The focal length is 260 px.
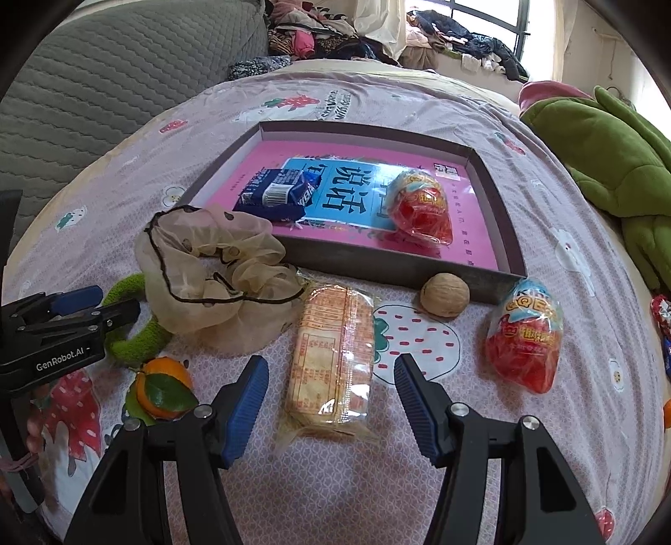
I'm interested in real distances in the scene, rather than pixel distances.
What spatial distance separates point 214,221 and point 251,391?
10.3cm

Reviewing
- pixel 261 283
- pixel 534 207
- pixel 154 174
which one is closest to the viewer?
pixel 261 283

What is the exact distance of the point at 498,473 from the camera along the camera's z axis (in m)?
0.100

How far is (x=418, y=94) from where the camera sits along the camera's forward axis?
0.480m

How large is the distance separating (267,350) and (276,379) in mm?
19

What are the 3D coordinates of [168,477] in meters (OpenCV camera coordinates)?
(-0.092, 0.104, 0.094)

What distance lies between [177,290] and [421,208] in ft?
0.539

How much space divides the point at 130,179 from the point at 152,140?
170mm

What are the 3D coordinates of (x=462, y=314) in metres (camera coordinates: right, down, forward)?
(0.091, 0.015, 0.165)

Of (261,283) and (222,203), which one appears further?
(222,203)

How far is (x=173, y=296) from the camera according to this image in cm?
11.4

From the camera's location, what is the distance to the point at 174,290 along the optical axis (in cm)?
11.6

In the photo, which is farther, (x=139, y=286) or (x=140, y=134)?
(x=140, y=134)

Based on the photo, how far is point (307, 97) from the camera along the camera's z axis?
0.429 metres

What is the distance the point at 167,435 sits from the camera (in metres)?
0.063

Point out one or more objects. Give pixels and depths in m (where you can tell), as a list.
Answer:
- cracker packet (331, 356): 0.118 m
- green plush (608, 155)
- wrapped red egg toy (424, 210): 0.169 m
- shallow tray (403, 275): 0.171 m
- blue snack packet (277, 197): 0.198 m
- beige scrunchie (214, 273): 0.147 m

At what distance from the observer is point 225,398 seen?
83 mm

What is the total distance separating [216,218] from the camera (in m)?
0.142
